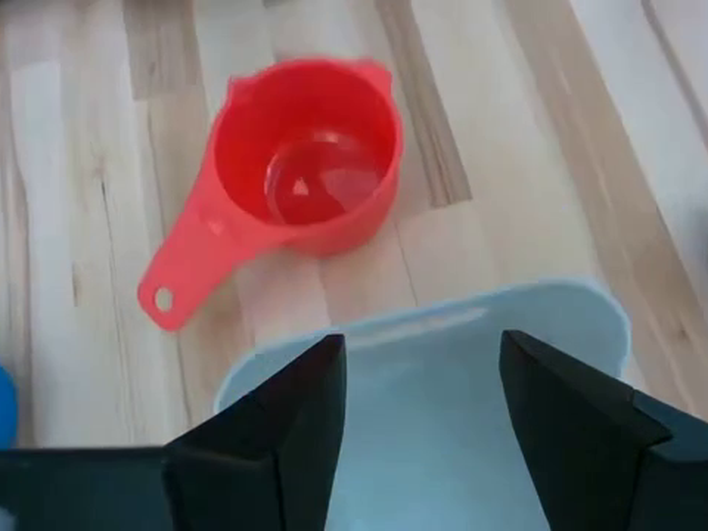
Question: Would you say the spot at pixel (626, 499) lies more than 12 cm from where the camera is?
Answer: Nope

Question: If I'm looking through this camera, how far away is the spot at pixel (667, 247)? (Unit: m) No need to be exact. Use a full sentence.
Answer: Along the camera's viewing axis, the spot at pixel (667, 247) is 0.23 m out.

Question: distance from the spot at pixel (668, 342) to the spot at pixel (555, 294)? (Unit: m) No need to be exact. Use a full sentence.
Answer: The distance from the spot at pixel (668, 342) to the spot at pixel (555, 294) is 0.11 m.

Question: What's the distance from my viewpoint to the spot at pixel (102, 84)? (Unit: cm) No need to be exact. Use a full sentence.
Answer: In this image, the depth of the spot at pixel (102, 84) is roughly 30 cm.

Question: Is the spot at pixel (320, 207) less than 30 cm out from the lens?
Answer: Yep

